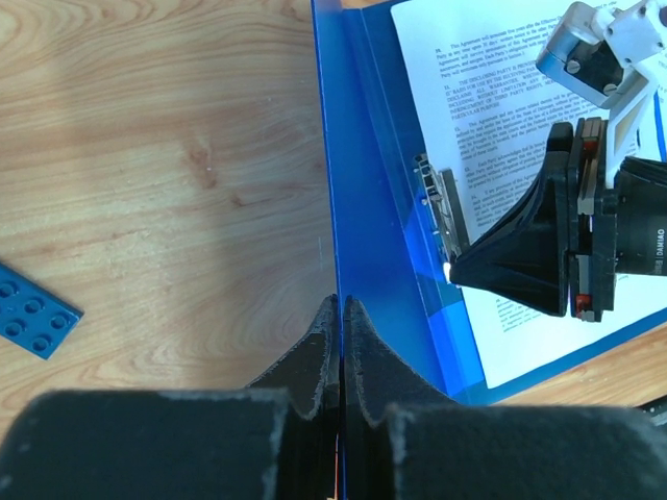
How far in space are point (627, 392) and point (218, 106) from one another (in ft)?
1.407

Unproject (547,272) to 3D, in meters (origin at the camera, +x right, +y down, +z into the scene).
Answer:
(0.127, 0.013, 0.261)

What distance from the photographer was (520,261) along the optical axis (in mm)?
271

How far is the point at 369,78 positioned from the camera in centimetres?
30.6

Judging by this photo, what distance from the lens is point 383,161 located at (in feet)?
1.026

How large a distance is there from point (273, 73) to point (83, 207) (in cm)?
14.2

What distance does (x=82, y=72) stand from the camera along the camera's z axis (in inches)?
10.33

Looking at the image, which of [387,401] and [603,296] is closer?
[387,401]

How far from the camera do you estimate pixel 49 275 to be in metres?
0.269

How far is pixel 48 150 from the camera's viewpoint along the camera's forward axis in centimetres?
26.2

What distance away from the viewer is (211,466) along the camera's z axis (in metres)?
0.031

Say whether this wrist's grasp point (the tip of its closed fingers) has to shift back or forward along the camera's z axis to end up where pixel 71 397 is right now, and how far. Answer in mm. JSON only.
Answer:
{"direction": "back", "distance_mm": 114}

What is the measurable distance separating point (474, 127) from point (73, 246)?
28.0cm

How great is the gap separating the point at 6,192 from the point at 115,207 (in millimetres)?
57

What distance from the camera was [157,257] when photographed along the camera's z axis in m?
0.285

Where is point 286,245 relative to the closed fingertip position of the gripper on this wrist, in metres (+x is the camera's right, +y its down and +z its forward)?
(-0.035, -0.022, 0.156)

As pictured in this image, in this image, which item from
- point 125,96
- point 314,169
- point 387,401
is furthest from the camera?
point 314,169

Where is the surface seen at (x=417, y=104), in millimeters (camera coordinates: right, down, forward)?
(59, -103, 317)

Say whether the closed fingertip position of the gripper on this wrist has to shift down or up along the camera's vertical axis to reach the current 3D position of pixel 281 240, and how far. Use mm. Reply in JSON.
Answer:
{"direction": "up", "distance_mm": 26}

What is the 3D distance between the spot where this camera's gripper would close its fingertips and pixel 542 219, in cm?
14.8

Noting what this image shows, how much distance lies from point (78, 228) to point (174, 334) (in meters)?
0.086

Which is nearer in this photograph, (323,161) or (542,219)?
(542,219)

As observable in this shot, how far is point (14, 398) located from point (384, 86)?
0.999 feet

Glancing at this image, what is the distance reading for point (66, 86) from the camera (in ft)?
0.856

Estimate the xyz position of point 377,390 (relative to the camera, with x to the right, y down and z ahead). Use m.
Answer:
(0.008, 0.024, 0.076)

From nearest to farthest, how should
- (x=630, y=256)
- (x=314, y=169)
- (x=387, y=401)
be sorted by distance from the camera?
(x=387, y=401), (x=630, y=256), (x=314, y=169)

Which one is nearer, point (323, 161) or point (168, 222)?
point (168, 222)
